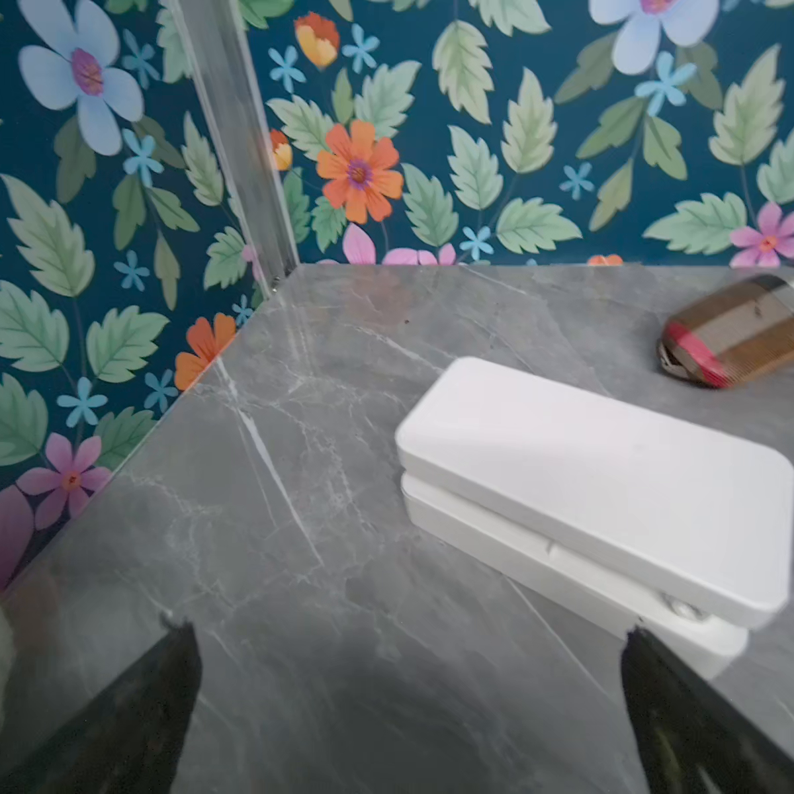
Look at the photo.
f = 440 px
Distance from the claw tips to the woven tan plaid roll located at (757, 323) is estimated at 0.28 meters.
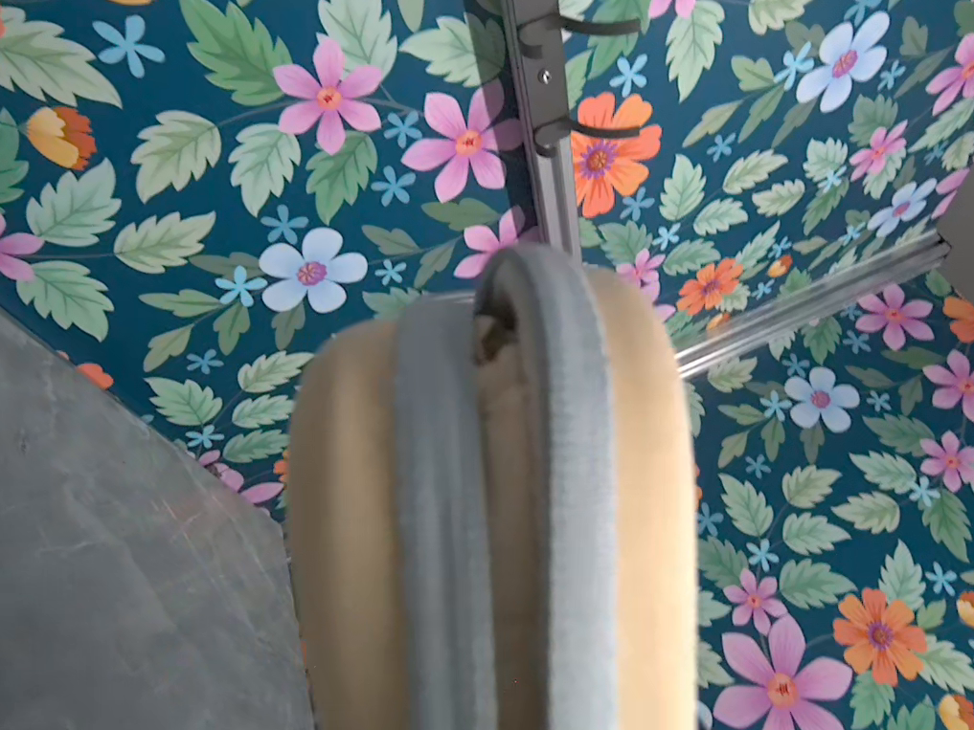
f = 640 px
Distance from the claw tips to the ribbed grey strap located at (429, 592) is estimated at 0.04 meters.
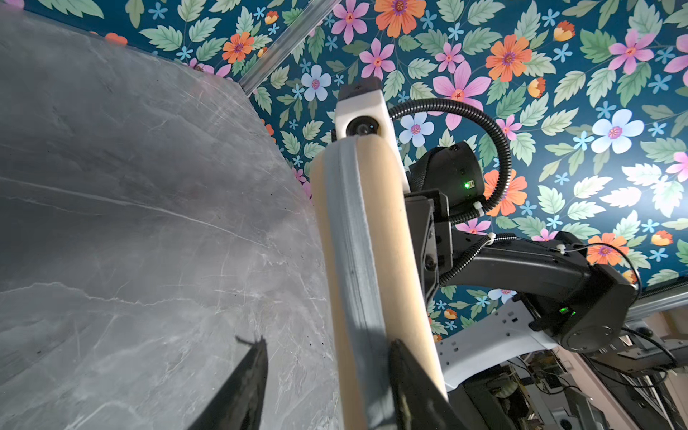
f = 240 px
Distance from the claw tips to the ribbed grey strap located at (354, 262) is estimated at 0.03 meters.
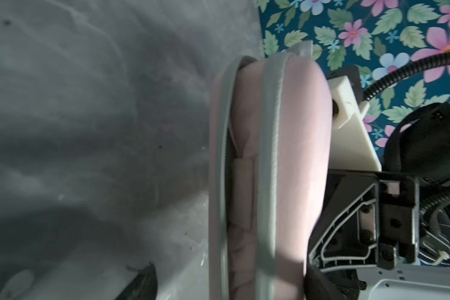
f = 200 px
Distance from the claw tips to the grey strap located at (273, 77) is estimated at 0.08 meters.
